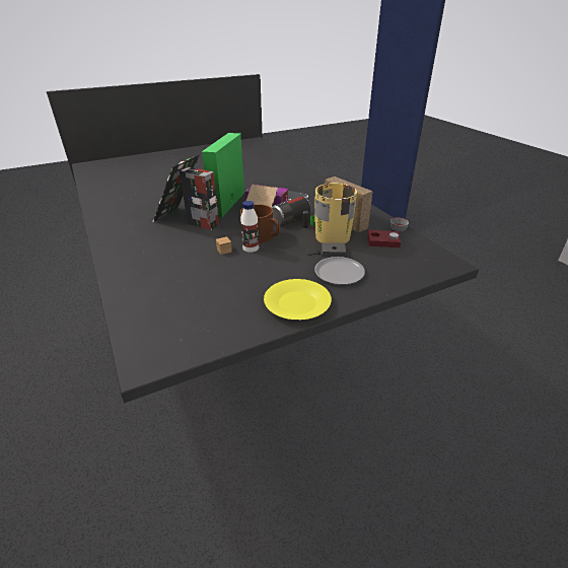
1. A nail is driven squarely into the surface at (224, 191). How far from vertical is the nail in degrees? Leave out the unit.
88
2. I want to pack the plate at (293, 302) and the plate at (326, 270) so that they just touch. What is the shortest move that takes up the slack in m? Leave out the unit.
0.030
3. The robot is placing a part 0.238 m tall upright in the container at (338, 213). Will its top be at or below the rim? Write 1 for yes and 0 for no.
0
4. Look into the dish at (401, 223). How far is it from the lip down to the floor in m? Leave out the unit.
0.018
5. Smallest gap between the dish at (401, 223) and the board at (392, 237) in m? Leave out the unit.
0.033
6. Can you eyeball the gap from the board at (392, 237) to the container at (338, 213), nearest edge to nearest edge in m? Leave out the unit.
0.053
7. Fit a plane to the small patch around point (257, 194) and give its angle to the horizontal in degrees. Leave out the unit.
36
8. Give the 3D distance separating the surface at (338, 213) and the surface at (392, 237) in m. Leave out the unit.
0.183
